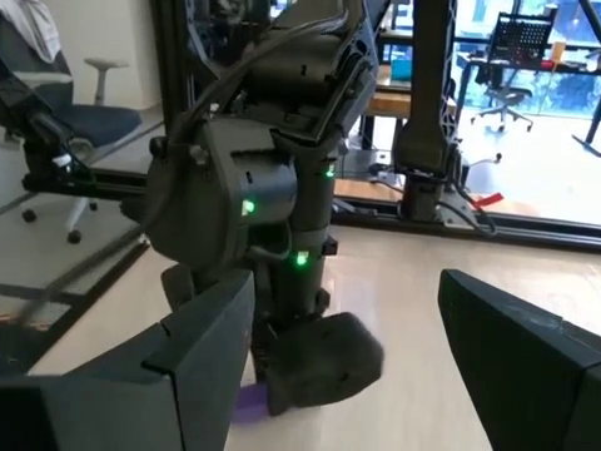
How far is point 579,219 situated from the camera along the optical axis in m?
0.617

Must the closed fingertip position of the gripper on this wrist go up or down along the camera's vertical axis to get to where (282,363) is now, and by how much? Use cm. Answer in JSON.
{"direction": "down", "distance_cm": 6.4}

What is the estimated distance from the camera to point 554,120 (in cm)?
357.6

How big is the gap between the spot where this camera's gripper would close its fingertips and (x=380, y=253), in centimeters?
44.1

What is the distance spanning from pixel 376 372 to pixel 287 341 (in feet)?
0.184

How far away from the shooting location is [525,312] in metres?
0.078

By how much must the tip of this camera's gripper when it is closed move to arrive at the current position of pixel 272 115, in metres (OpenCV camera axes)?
(-0.031, -0.080, 0.126)

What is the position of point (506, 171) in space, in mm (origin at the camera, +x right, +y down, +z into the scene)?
(1608, -425, 3082)

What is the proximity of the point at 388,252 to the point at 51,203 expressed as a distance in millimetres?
2443

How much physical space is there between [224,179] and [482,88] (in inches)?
156.13

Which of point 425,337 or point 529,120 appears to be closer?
point 425,337

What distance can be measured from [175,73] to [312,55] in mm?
384

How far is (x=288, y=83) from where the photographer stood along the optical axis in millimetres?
232

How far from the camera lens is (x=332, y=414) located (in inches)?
12.89

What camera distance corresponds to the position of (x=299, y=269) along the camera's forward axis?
26.8cm

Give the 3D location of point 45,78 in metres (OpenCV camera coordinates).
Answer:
(-1.174, -0.680, 1.908)

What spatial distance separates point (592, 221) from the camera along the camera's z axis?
0.611 metres

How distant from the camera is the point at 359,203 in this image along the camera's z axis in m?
0.643

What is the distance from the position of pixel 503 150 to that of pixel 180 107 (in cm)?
349.2

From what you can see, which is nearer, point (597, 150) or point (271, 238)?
point (271, 238)

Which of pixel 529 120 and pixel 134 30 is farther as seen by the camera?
pixel 529 120

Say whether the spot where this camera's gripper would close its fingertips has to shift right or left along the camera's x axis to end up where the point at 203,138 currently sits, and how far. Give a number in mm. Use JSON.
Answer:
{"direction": "left", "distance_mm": 62}

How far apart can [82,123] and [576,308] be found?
7.319 feet

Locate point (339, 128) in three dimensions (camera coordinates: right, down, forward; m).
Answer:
(0.023, -0.055, 0.228)

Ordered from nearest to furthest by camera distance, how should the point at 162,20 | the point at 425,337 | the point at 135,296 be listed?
the point at 425,337 < the point at 135,296 < the point at 162,20

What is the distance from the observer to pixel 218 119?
203 mm

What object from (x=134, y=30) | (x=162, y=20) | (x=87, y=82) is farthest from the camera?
(x=134, y=30)
